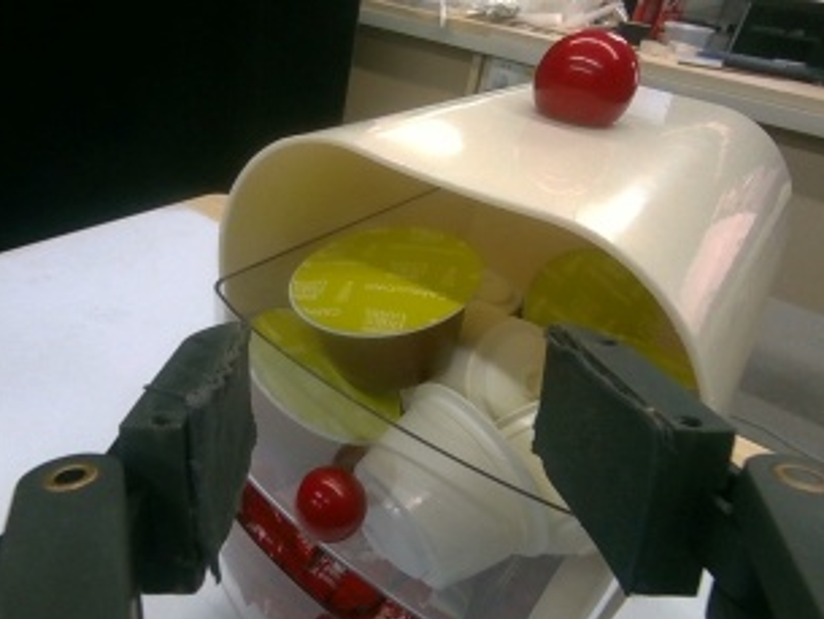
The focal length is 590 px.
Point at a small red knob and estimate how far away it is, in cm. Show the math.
Position in the image: (330, 498)
Edge pixels: (304, 476), (356, 528)
Size in pixels = √((356 − 304)² + (528 − 476)²) = 74 px
Actual size ≈ 1.6 cm
Distance from the camera = focal length × actual size / size in pixels = 590 × 1.6 / 74 = 12.8 cm
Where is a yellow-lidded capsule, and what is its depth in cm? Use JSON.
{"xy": [384, 290], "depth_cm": 15.8}
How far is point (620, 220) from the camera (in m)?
0.104
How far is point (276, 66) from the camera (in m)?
1.194
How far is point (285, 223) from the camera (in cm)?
17.4
